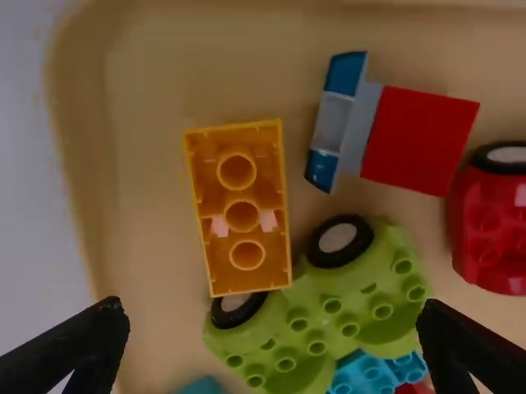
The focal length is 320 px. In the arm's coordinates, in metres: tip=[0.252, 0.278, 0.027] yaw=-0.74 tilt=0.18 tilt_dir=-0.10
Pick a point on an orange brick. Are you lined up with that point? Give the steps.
Orange brick: pixel (240, 193)
Spot straight below the gripper: (259, 262)
Gap right in the picture ≈ -0.006 m
Gap up in the picture ≈ 0.027 m
Picture right, in the arm's axes = (cos(yaw), sin(yaw)) = (cos(-0.74), sin(-0.74)) = (0.738, -0.674)
Picture up, in the arm's axes = (-sin(yaw), cos(yaw)) = (0.674, 0.738)
Move = gap right · picture right + gap up · picture up = -0.006 · (0.738, -0.674) + 0.027 · (0.674, 0.738) = (0.014, 0.024) m
Target = tip + move = (0.252, 0.278) + (0.014, 0.024) = (0.266, 0.302) m
Distance to move = √(0.014² + 0.024²) = 0.028 m
Lined up (within 0.02 m)? 0.028 ≥ 0.02, so no
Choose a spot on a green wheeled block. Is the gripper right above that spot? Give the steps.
Green wheeled block: pixel (320, 324)
Spot straight below the gripper: (259, 262)
Gap right in the picture ≈ 0.027 m
Gap up in the picture ≈ -0.035 m
Picture right, in the arm's axes = (cos(yaw), sin(yaw)) = (cos(-0.74), sin(-0.74)) = (0.738, -0.674)
Picture up, in the arm's axes = (-sin(yaw), cos(yaw)) = (0.674, 0.738)
Move = gap right · picture right + gap up · picture up = 0.027 · (0.738, -0.674) + (-0.035) · (0.674, 0.738) = (-0.004, -0.044) m
Target = tip + move = (0.252, 0.278) + (-0.004, -0.044) = (0.248, 0.234) m
Distance to move = √((-0.004)² + (-0.044)²) = 0.044 m
Lined up (within 0.02 m)? 0.044 ≥ 0.02, so no
